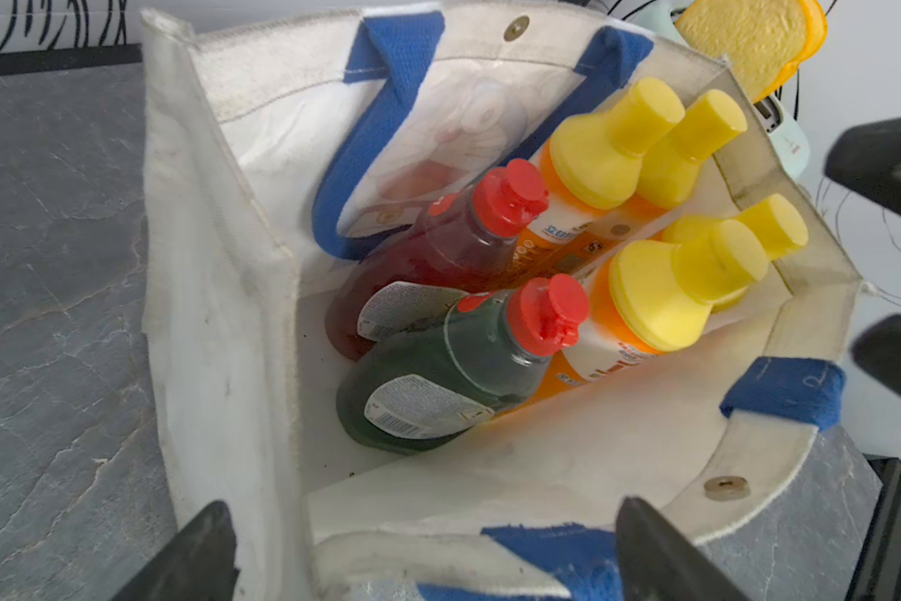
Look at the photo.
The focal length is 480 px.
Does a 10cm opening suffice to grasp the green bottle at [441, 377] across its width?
yes
